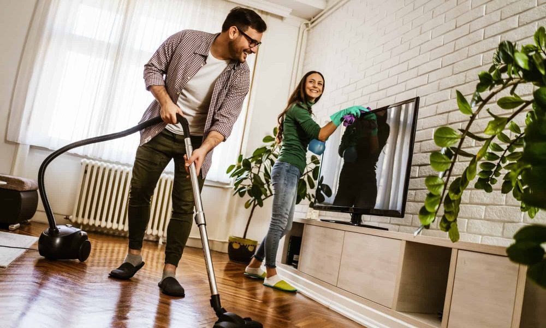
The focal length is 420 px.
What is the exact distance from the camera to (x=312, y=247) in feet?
9.43

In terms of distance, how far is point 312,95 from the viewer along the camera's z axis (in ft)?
9.44

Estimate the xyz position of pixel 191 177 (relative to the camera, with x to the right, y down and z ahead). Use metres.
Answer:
(-0.34, 0.06, 1.78)

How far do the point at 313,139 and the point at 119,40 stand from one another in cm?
260

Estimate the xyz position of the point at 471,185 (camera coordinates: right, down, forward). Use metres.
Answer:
(1.06, 0.11, 2.24)

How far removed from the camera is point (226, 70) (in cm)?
216

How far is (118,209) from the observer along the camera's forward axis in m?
4.25

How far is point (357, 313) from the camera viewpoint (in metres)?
2.24

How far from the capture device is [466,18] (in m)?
2.51

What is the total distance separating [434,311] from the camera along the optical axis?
2104 millimetres

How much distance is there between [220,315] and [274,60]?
392cm

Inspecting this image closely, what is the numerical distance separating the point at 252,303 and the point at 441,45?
6.41ft

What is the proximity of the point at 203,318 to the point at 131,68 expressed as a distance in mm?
3488

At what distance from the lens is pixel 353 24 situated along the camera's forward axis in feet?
13.0

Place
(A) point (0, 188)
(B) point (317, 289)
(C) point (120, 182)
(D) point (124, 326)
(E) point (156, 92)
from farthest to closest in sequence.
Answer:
(C) point (120, 182) > (A) point (0, 188) > (B) point (317, 289) > (E) point (156, 92) > (D) point (124, 326)

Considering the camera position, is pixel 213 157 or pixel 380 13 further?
pixel 213 157

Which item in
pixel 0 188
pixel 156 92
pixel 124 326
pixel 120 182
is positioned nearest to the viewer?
pixel 124 326

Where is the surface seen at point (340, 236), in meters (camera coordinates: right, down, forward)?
(0.41, 0.44, 2.56)

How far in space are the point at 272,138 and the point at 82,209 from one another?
2.01 meters

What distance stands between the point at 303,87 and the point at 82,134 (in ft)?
8.31

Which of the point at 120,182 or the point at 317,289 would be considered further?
the point at 120,182

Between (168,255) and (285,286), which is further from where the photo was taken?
(285,286)

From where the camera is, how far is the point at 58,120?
4.20 meters
